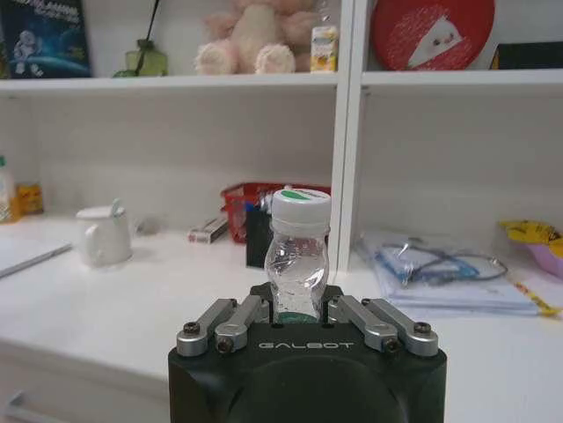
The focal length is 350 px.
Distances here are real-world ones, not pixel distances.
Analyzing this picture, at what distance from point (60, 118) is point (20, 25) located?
10.67 inches

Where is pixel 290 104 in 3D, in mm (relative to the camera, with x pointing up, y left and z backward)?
(260, -31, -818)

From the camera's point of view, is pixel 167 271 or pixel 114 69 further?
pixel 114 69

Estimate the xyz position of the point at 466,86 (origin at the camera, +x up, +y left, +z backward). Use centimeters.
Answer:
(20.2, -30.0, -54.1)

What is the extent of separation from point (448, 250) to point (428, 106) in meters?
0.313

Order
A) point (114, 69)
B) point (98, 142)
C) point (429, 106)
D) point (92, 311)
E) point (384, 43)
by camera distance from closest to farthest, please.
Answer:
point (92, 311) < point (384, 43) < point (429, 106) < point (114, 69) < point (98, 142)

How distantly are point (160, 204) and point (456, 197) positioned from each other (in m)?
0.769

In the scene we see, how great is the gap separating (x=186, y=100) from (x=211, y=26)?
0.712 ft

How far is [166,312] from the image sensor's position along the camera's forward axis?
19.15 inches

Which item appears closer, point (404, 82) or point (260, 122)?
point (404, 82)

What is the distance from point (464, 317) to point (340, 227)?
0.766 ft

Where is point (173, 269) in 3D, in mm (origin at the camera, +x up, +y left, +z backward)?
(-101, 190, -630)

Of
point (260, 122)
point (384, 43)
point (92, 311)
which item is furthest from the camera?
point (260, 122)

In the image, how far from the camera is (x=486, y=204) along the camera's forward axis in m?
0.754

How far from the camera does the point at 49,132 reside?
103.9 centimetres

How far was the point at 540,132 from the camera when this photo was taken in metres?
0.694

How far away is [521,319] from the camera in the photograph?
0.480 metres

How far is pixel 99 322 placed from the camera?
456mm

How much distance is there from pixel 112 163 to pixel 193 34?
43.3cm

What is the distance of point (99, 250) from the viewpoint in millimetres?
624

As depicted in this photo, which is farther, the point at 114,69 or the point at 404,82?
the point at 114,69

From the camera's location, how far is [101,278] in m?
0.584

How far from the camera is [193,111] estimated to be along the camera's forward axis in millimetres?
890
